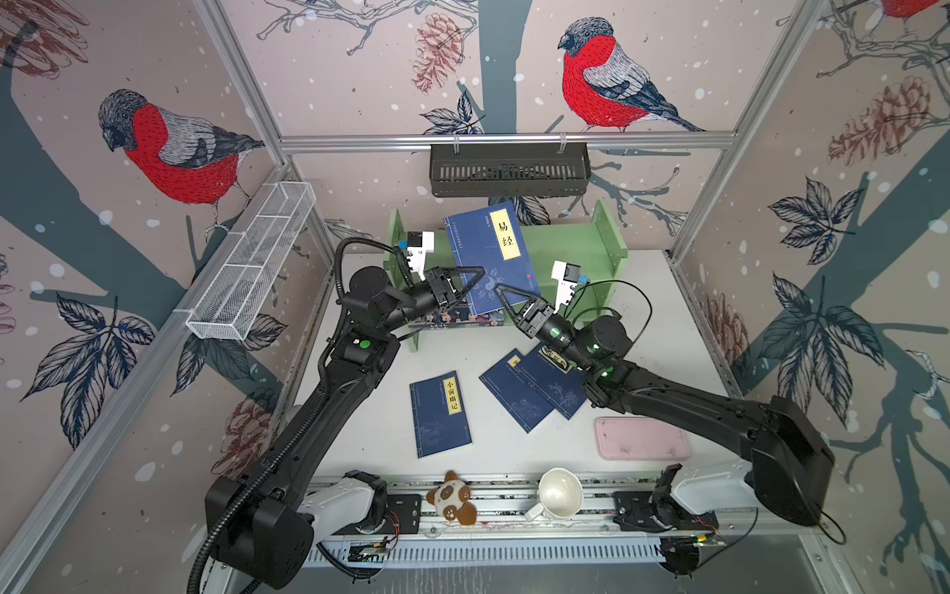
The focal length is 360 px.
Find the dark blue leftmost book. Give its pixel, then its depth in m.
(441, 420), 0.865 m
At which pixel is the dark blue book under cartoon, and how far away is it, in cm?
(512, 379), 92.8 cm
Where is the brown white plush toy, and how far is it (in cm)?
(451, 499), 73.7 cm
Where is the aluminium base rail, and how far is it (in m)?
(591, 530), 0.729 m
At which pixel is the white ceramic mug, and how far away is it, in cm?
(560, 491), 75.8 cm
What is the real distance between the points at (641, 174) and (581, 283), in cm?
60.8
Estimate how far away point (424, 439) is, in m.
0.838
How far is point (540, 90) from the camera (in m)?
0.884
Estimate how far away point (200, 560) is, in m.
0.347
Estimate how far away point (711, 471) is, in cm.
57.3
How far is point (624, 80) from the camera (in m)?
0.862
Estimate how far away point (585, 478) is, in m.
0.808
